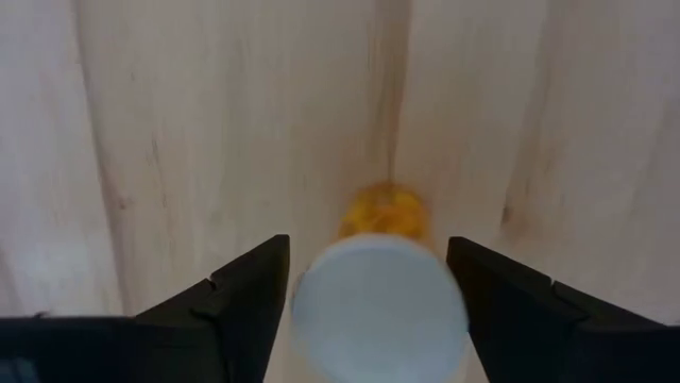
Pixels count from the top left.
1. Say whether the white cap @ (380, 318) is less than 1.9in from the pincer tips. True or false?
True.
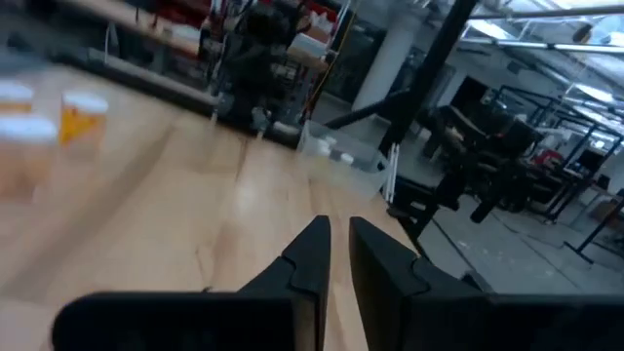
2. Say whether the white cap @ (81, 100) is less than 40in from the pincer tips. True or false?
True.
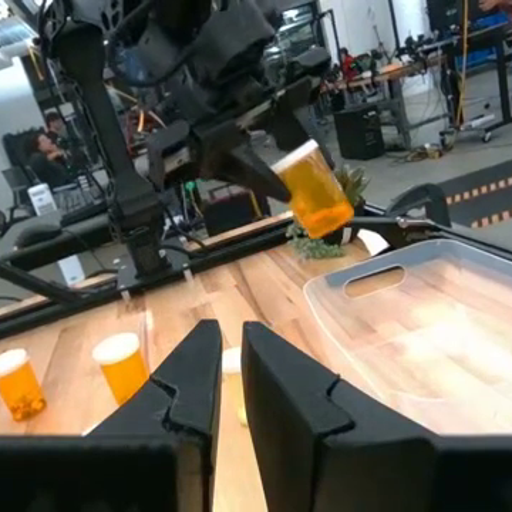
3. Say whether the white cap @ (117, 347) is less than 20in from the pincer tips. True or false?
True.
